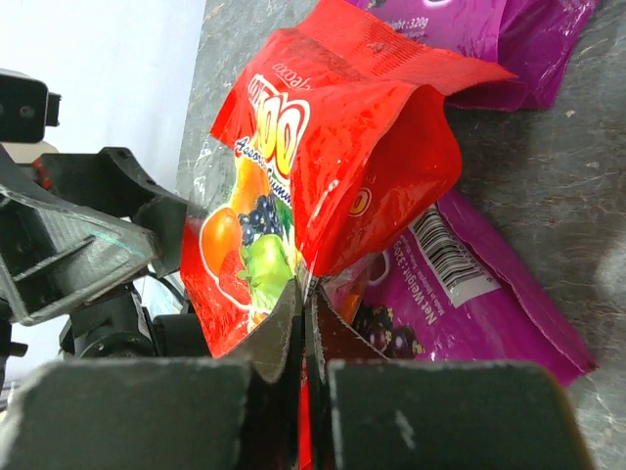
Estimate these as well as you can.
Farther one, the spot at pixel (x=178, y=169) or the spot at pixel (x=448, y=218)? Return JSON.
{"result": "spot at pixel (x=178, y=169)"}
Tell me how far into the scene the spot at pixel (x=388, y=151) sits, measured from the camera. I need it in cm. Round it. Return JSON.
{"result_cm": 12}
Can you tell how far the spot at pixel (x=31, y=265) is from the camera? I need it in cm. Round it. Return JSON.
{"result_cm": 19}
Camera-to-spot at pixel (x=164, y=134) range? I need it in cm. Round it. Return JSON.
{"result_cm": 62}
What's the spatial distance between the spot at pixel (x=31, y=265) and the spot at pixel (x=388, y=151)? I need it in cm. Round it. Return JSON.
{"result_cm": 19}
Is the camera more than 7.1 cm away from the spot at pixel (x=480, y=309)? Return JSON.
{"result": true}
